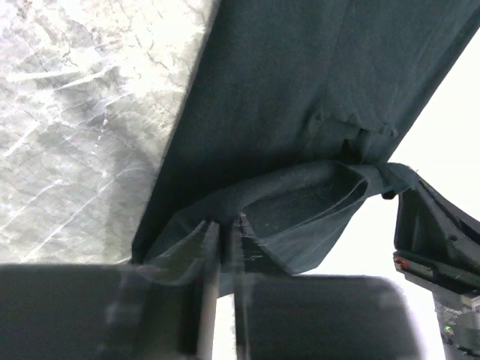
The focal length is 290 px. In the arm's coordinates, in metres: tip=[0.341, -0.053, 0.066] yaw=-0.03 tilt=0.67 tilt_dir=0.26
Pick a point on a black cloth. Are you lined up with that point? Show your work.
Black cloth: at (309, 90)
Going straight down, the gripper lands at: (178, 166)
Offset right in the image ≈ 0.096 m
Offset up in the image ≈ 0.029 m
Image right, in the arm's axes = (cos(yaw), sin(yaw)) = (cos(-0.03), sin(-0.03)) = (1.000, -0.030)
Image up, in the arm's axes = (-sin(yaw), cos(yaw)) = (0.030, 1.000)
Move = offset right · image right + offset up · image up = 0.096 · (1.000, -0.030) + 0.029 · (0.030, 1.000) = (0.097, 0.026) m
New position = tip + move = (0.341, -0.053) + (0.097, 0.026) = (0.438, -0.027) m
Length of the move = √(0.097² + 0.026²) = 0.100 m
Lined up (within 0.02 m)? 0.100 ≥ 0.02, so no
